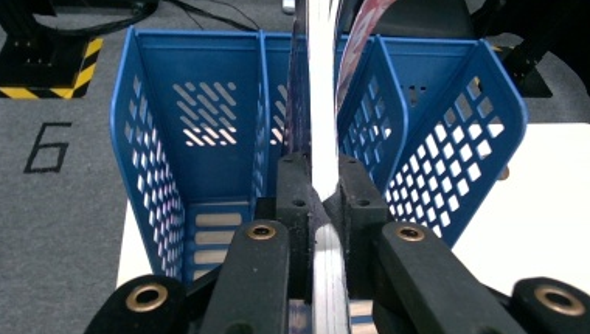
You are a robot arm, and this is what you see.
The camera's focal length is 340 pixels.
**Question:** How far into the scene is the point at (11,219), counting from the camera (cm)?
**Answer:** about 101.2 cm

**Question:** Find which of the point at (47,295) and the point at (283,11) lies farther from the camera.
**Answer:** the point at (283,11)

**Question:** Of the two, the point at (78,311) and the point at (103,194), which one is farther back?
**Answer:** the point at (103,194)

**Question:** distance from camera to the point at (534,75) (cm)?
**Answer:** about 162.1 cm

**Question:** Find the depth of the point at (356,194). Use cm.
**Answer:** about 8.7 cm

